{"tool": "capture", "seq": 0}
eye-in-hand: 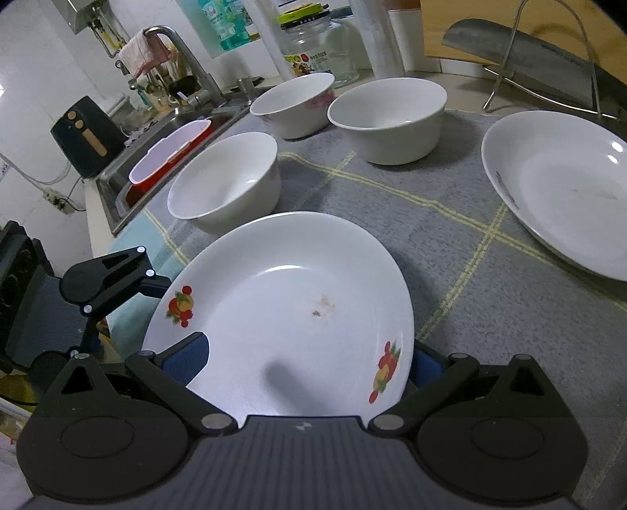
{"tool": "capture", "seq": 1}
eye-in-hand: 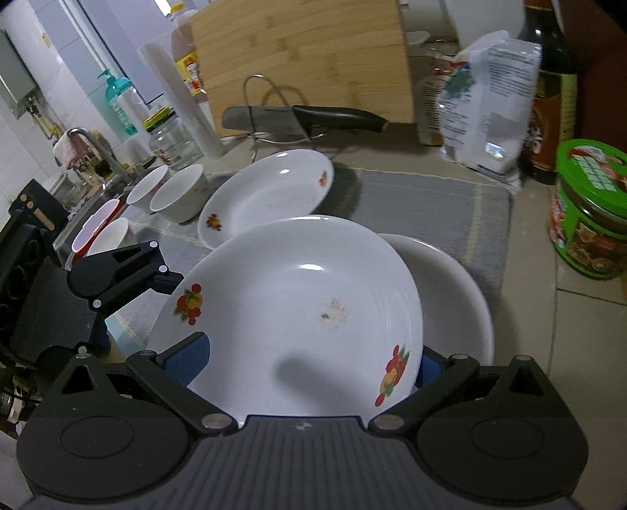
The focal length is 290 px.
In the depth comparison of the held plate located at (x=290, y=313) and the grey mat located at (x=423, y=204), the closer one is the held plate.
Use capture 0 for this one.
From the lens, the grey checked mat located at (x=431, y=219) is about 19.2 centimeters away.
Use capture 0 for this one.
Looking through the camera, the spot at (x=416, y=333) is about 15.3 centimeters away.
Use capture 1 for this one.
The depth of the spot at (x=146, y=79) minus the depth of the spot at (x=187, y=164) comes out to 13.3 centimeters.
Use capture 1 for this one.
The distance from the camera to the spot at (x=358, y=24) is 24.1 centimeters.
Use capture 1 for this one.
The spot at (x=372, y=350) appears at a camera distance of 14.2 centimeters.
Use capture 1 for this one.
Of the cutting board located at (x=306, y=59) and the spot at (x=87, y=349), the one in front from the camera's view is the spot at (x=87, y=349).
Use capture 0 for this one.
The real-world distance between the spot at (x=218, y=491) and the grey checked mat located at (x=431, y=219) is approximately 20.2 centimeters.
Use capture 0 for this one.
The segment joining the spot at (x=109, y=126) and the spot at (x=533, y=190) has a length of 123.4 centimeters.
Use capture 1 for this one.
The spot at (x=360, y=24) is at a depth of 23.9 centimeters.
